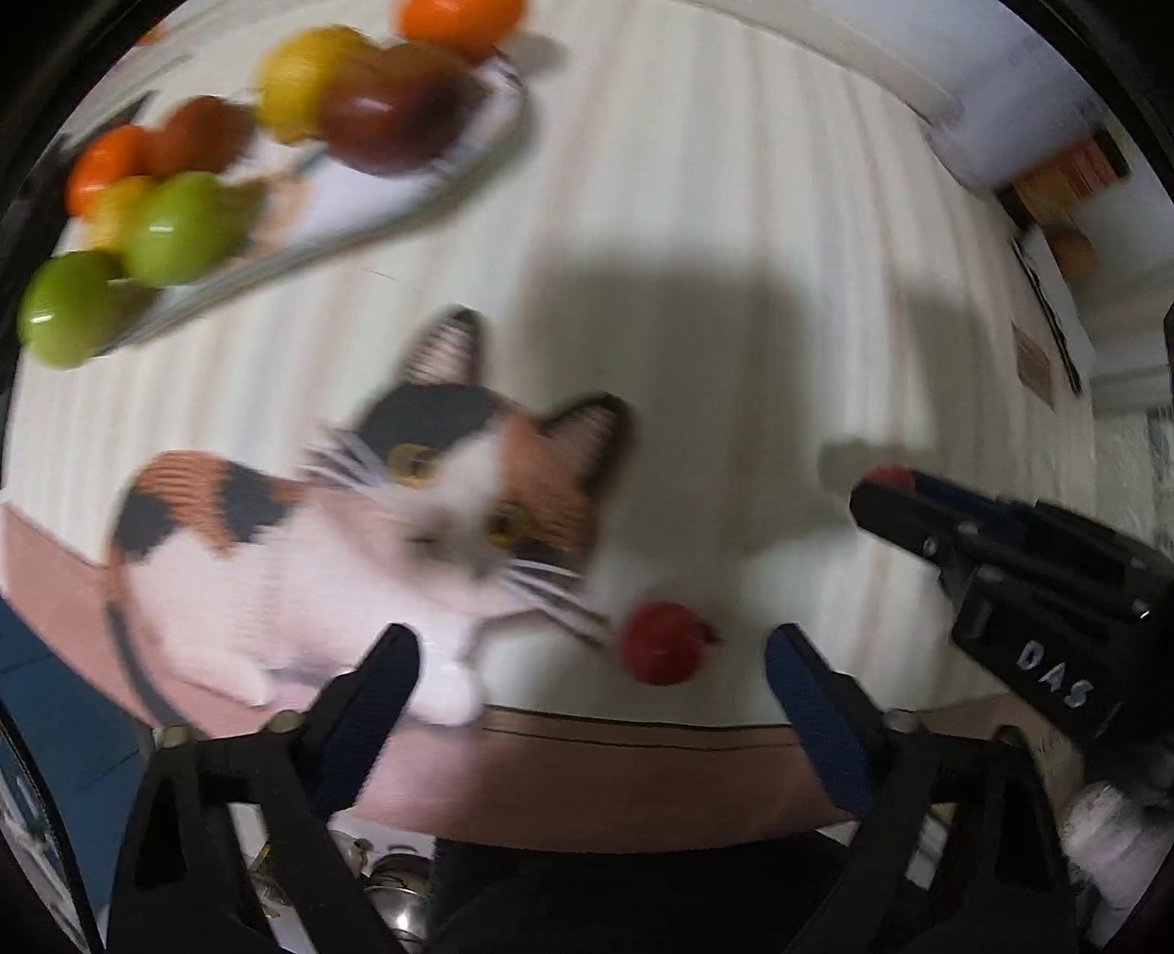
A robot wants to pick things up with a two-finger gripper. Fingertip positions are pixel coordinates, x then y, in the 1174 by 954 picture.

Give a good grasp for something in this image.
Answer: [[594, 605], [720, 680]]

